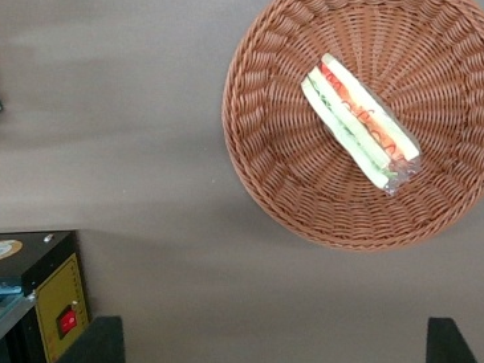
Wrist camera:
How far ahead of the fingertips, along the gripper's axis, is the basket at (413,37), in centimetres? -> Something like 39.6 cm.
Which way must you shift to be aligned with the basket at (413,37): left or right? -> Right, I think.
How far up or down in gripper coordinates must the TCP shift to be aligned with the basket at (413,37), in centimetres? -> Shift 11.6 cm up.
